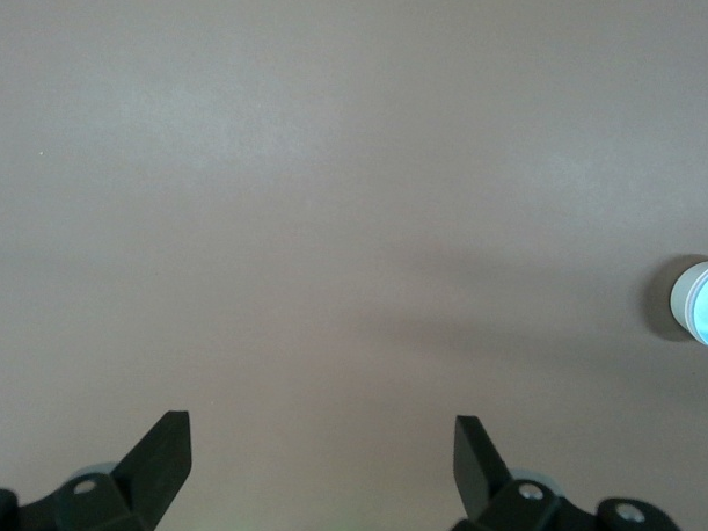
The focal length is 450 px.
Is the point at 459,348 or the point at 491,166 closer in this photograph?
the point at 491,166

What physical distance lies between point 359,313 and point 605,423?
38.6 centimetres

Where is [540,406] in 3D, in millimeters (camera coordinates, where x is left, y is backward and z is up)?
(-264, -632, -199)

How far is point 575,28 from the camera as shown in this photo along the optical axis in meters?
0.549

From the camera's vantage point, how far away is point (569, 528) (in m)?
0.100

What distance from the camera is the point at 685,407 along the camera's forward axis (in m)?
0.628

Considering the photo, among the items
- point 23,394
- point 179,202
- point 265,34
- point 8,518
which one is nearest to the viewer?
point 8,518

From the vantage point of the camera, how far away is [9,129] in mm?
570

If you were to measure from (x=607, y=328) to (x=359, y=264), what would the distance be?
1.155 ft

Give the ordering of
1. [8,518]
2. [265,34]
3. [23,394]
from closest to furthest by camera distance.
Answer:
[8,518] → [265,34] → [23,394]

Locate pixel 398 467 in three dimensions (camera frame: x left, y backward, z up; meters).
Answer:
(-0.064, -0.650, -0.295)

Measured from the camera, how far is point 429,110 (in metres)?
0.567

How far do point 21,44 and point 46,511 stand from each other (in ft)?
2.143

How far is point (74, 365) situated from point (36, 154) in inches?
11.46

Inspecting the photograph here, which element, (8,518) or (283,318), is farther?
(283,318)

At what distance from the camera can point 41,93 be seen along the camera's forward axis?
56.2 centimetres

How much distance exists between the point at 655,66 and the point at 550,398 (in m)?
0.450

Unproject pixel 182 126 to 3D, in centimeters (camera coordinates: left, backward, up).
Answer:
(21.8, -57.0, 17.6)

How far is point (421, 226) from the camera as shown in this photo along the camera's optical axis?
593 mm

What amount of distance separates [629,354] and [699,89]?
0.350 m

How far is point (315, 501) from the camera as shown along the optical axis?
662 mm

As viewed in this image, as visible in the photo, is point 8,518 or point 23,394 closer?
point 8,518

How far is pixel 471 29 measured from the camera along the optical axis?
54.9 centimetres
